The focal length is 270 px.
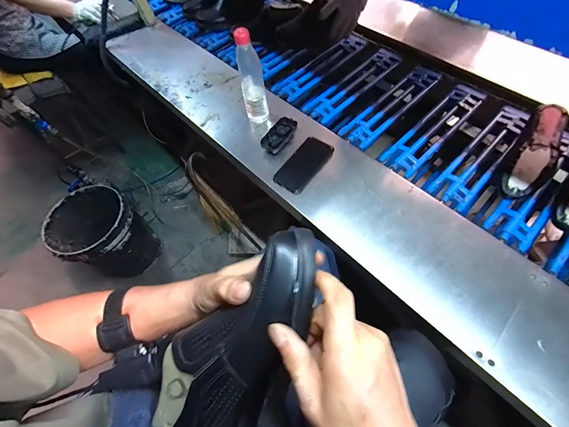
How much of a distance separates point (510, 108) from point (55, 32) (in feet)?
6.58

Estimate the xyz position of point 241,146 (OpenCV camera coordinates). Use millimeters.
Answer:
(-117, -184, 747)

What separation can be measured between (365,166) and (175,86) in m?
0.65

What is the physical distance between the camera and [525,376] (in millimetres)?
429

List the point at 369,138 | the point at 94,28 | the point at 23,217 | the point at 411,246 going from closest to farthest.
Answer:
the point at 411,246, the point at 369,138, the point at 94,28, the point at 23,217

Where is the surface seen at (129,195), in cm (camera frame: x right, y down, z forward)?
(-90.2, -10.3, 160.6)

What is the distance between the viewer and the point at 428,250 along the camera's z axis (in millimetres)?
539

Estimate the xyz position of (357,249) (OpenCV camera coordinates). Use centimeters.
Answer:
(15.6, 7.6, 56.5)

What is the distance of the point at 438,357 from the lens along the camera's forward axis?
44.9cm

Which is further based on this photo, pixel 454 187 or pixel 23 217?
pixel 23 217

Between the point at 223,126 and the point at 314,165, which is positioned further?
the point at 223,126

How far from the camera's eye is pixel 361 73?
34.99 inches

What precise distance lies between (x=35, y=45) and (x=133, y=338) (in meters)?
1.66

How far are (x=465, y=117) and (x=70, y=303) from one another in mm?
955

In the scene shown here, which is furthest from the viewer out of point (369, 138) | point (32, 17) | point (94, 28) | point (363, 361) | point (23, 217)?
point (23, 217)

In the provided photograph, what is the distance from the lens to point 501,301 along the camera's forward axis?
0.49m

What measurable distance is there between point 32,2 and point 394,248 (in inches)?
61.90

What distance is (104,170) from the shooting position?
1681 mm

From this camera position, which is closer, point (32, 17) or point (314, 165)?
point (314, 165)

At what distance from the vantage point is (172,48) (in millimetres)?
986

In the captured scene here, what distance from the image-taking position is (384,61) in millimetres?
905

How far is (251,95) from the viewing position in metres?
0.71

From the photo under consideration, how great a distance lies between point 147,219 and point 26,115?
0.66m
